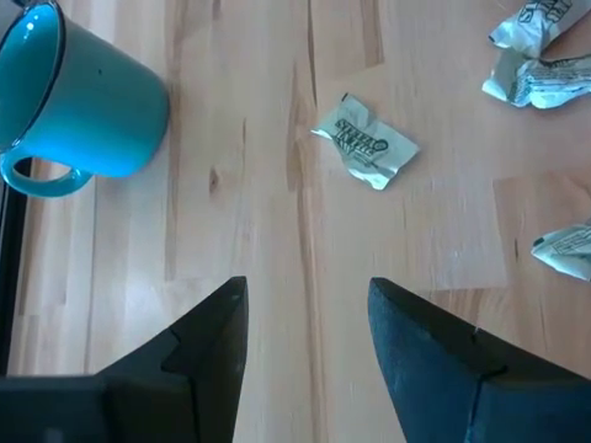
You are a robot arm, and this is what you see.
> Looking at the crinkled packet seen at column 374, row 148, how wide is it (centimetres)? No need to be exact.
Around 3 centimeters.
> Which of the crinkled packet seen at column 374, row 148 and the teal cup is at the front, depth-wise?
The crinkled packet.
